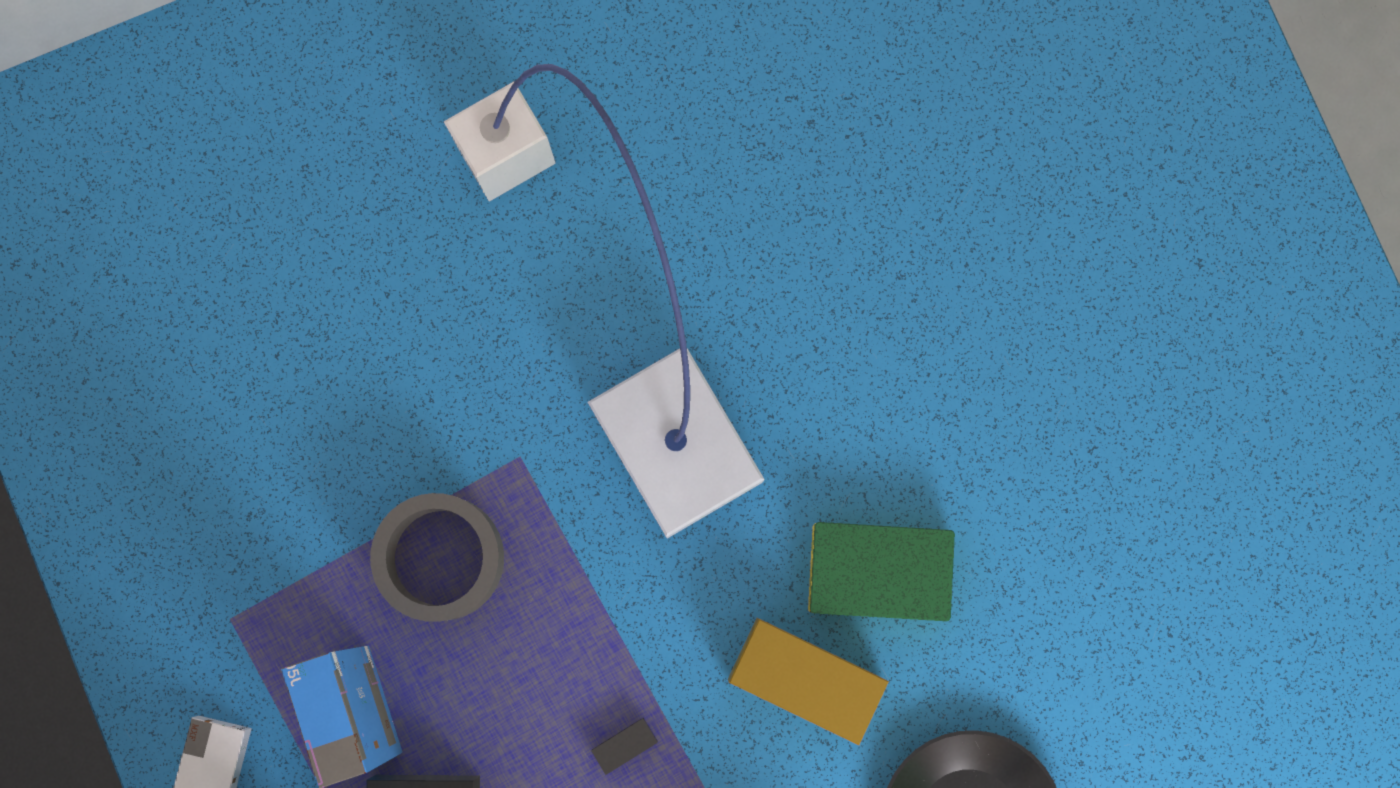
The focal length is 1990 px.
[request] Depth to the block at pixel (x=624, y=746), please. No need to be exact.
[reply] About 1.6 meters.
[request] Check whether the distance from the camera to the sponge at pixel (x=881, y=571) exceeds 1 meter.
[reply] Yep.
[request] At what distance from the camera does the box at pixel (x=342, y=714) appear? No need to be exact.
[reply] About 1.4 meters.
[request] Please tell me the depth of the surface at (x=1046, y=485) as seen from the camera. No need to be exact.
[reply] About 1.6 meters.
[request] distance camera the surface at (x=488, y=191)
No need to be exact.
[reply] About 1.6 meters.
